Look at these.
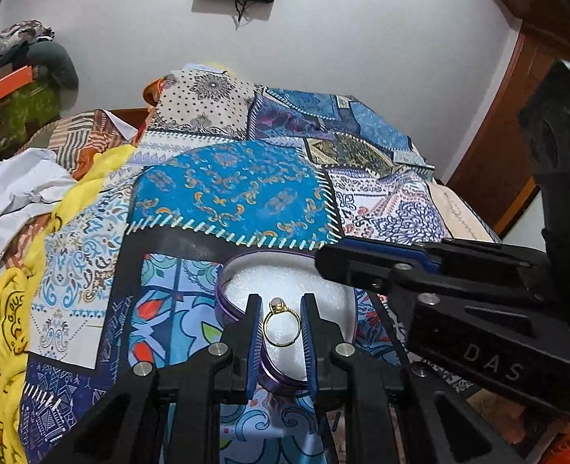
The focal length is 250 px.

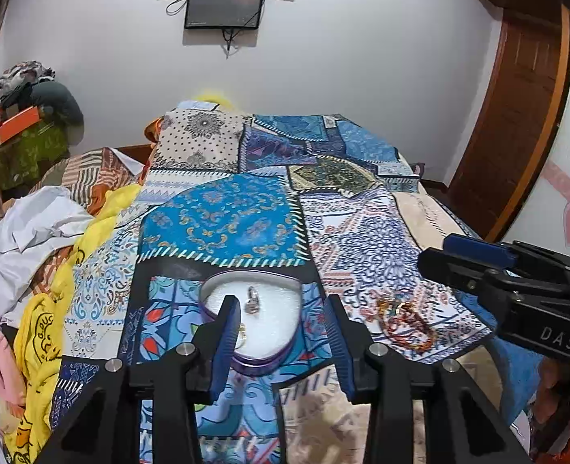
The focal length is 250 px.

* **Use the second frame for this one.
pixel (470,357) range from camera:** 6 inches
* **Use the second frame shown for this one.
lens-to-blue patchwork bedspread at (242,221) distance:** 13 inches
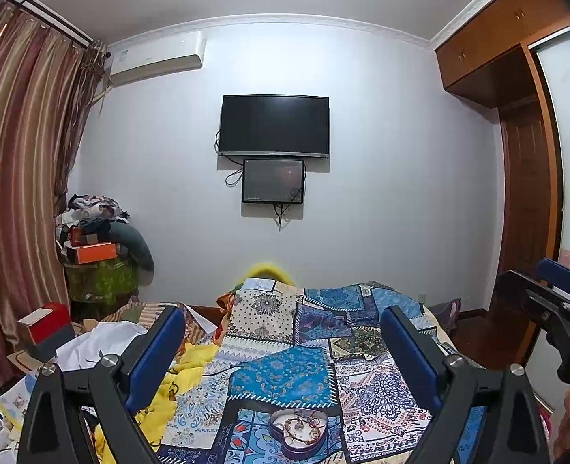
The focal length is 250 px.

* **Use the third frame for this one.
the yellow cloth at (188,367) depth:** 22 inches
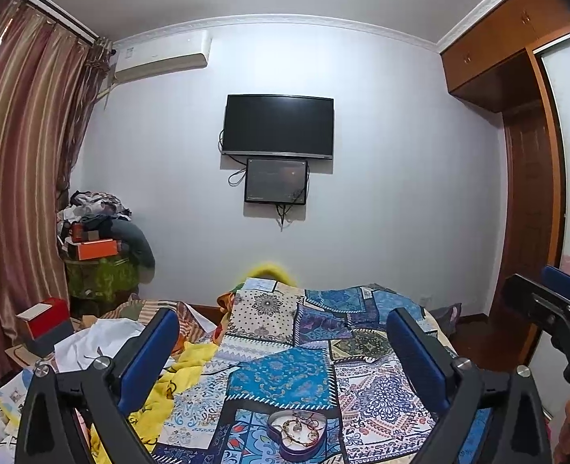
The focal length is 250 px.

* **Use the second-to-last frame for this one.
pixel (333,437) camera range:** 12 inches
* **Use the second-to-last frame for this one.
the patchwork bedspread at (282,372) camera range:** 20 inches
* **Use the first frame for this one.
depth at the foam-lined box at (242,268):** 7 inches
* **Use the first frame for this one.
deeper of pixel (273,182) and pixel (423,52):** pixel (423,52)
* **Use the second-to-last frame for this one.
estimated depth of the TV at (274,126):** 61 inches
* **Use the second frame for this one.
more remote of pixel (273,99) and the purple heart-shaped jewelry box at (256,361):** pixel (273,99)
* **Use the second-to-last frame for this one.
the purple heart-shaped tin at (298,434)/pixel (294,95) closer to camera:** the purple heart-shaped tin at (298,434)
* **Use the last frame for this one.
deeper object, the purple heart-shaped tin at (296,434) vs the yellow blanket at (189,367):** the yellow blanket
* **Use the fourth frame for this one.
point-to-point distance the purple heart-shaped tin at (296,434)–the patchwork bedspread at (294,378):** 7 inches
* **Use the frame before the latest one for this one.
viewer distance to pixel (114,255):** 52 inches
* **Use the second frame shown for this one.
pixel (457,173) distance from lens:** 73 inches
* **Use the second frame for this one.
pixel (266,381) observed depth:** 7 inches
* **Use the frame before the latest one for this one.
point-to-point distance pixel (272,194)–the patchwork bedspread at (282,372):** 49 inches
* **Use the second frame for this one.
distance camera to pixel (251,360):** 7 inches
